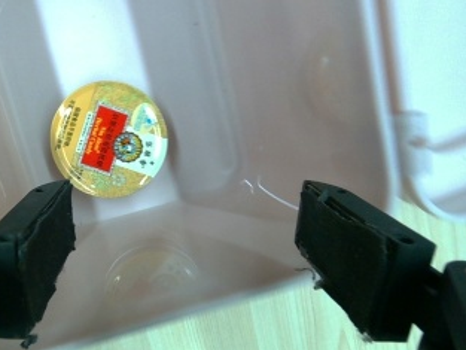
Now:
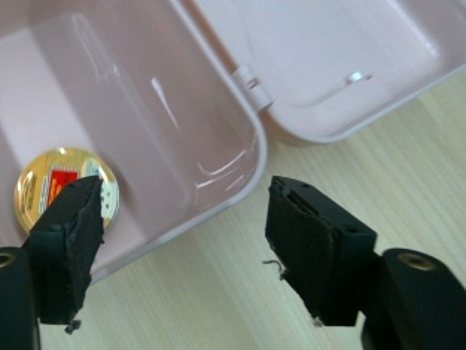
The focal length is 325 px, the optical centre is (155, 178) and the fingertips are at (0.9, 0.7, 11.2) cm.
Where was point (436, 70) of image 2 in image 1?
out of view
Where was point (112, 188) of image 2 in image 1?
[162, 144]
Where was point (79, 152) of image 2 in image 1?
[133, 92]
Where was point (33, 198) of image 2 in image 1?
[72, 134]
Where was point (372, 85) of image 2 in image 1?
out of view
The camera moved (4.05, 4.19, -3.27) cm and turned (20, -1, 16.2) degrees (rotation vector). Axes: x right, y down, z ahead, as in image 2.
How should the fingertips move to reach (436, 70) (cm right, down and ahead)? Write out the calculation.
Same point in image 1: out of view, so can't triangulate
Depth ≈ 18.7 cm
Right of the camera ≈ 16.4 cm
Down from the camera ≈ -6.3 cm
From the fingertips = (right, down, depth) − fingertips = (16.4, -6.3, 18.7) − (0.9, 0.7, 11.2) = (15.5, -7.0, 7.5) cm
Between the fingers? no
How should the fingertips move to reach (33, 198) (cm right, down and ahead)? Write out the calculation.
Same point in image 1: (72, 134)
Lens distortion: small
With the camera's turn undone = (72, 134) rotated by (-20, 1, -16.2) degrees = (83, 272)
Disparity in y = 272 − 198 = 74 px
Pixels from centre = 272 − 178 = 94 px
Depth = (focal length × move down − pixels from centre × move ahead) / disparity = (325 × 4.19 − 94 × (-3.27)) / 74 = (1361.75 − (-307.38)) / 74 = 1669.13 / 74 = 22.6 cm
Right of the camera = (x − centre x) × depth / focal length = (33 − 155) × 22.6 / 325 = -8.5 cm
Down from the camera = (y − centre y) × depth / focal length = (198 − 178) × 22.6 / 325 = 1.4 cm
From the fingertips = (right, down, depth) − fingertips = (-8.5, 1.4, 22.6) − (0.9, 0.7, 11.2) = (-9.4, 0.7, 11.4) cm
Between the fingers? no
